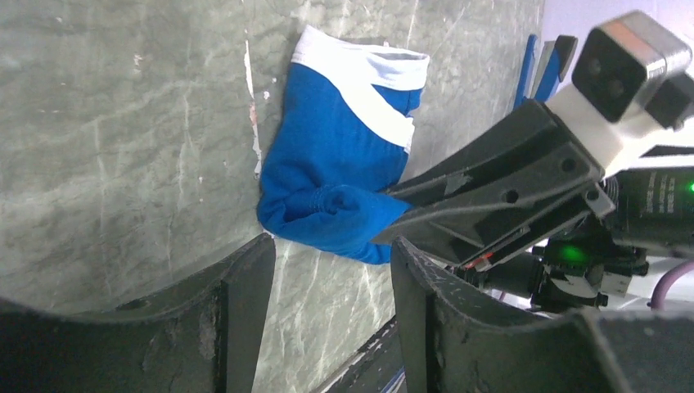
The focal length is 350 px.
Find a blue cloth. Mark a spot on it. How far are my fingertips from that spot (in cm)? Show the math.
Where the fingertips would meet: at (331, 240), depth: about 14.9 cm
Blue cloth: at (333, 164), depth: about 19.5 cm
Forward = object depth - fingertip depth = 19.5 - 14.9 = 4.6 cm
Right of the fingertips: about -0.1 cm
Down from the fingertips: about -3.6 cm
Straight-line distance = sqrt(forward^2 + right^2 + down^2) = sqrt(4.6^2 + (-0.1)^2 + (-3.6)^2) = 5.8 cm
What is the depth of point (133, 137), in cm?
12.9
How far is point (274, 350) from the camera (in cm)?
20.4
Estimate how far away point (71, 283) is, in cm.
12.1
